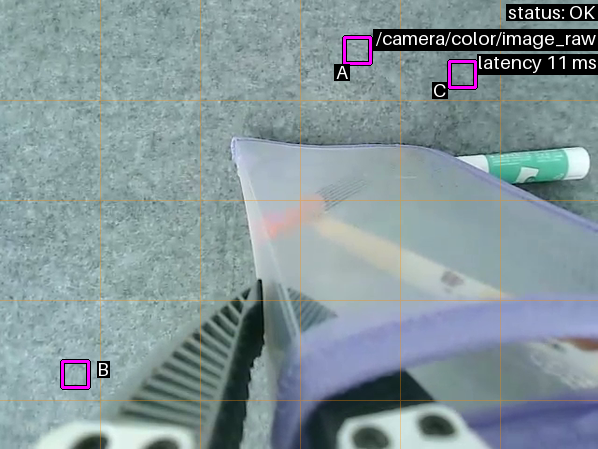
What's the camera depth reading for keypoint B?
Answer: 27.8 centimeters
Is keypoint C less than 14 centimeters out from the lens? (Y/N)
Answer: N
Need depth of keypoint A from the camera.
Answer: 29.3 centimeters
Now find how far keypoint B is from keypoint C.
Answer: 32.6 centimeters
